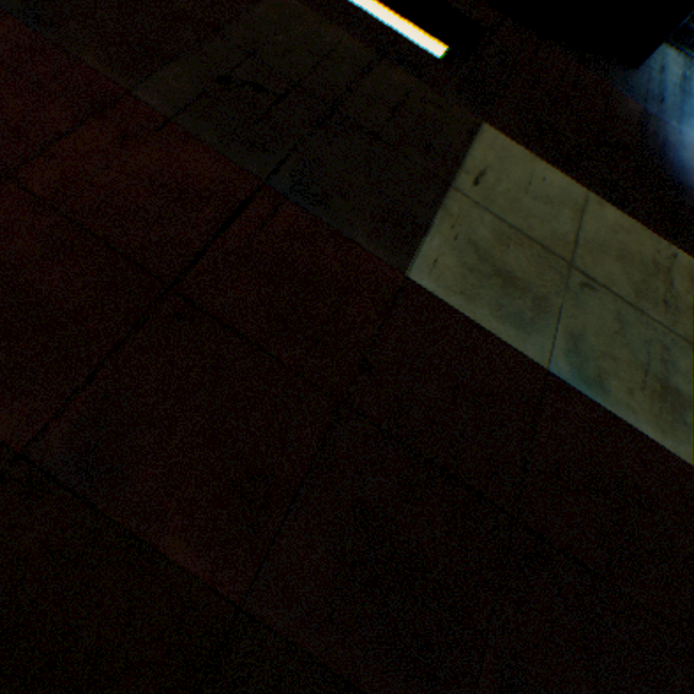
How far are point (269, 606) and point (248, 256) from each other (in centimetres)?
249

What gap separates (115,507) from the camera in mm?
3206

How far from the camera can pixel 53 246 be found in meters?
3.75

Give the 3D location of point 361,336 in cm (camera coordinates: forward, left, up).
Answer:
(457, -9, 9)

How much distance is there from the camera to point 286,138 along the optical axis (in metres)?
5.32

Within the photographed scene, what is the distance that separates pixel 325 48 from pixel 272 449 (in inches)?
192

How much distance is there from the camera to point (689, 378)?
611 centimetres

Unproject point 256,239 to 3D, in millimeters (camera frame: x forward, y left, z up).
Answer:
(4580, 760, 898)

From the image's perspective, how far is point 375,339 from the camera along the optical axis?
462 cm

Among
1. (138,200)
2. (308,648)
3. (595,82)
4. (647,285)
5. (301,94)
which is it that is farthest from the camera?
(595,82)

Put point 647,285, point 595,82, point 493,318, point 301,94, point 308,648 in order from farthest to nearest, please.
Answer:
point 595,82
point 647,285
point 301,94
point 493,318
point 308,648

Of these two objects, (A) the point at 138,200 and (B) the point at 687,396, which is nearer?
(A) the point at 138,200

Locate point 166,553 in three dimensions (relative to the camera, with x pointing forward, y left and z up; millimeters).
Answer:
(3227, 1042, -1175)

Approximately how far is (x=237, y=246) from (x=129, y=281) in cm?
95

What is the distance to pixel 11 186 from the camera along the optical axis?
12.5ft

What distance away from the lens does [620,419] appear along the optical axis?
540 cm

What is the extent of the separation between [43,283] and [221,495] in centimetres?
186

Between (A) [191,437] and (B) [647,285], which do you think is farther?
(B) [647,285]

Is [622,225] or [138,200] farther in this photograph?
[622,225]

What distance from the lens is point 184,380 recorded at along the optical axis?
3.74 metres

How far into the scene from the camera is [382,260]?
16.7 ft

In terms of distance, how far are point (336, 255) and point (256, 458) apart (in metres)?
1.97

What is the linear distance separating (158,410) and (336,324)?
160cm
